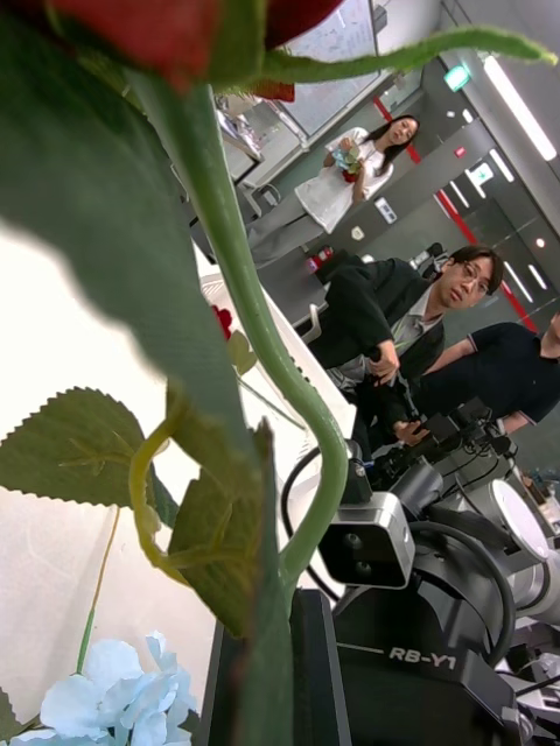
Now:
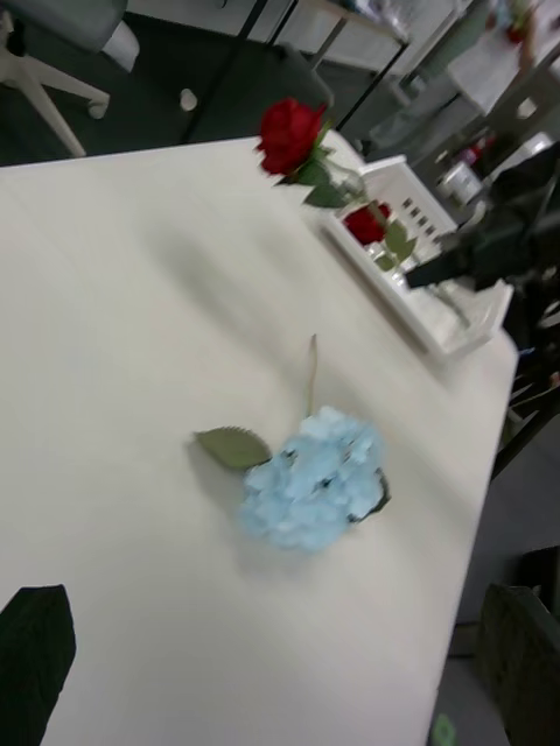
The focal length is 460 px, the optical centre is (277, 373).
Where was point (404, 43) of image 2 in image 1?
[256, 161]
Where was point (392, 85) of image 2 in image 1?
[246, 194]
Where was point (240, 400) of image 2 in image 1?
out of view
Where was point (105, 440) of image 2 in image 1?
out of view
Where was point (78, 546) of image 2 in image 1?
out of view
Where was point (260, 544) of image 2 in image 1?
out of view
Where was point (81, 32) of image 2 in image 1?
out of view
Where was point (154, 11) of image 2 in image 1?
out of view
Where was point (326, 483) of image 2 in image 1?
out of view
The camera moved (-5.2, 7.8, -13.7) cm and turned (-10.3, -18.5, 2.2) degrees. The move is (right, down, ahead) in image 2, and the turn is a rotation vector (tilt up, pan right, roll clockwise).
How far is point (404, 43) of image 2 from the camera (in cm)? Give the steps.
Match in image 1: (256, 161)
Lens distortion: too large to triangulate
Estimated depth ≈ 271.9 cm
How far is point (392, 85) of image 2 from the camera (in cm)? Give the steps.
Match in image 1: (246, 194)
Lens distortion: small
Corrected for the turn = (246, 194) rotated by (10.3, 18.5, -2.2) degrees = (392, 81)
Shift in y = 81 - 85 = -4 px, too small to triangulate
Estimated depth ≈ 466.3 cm
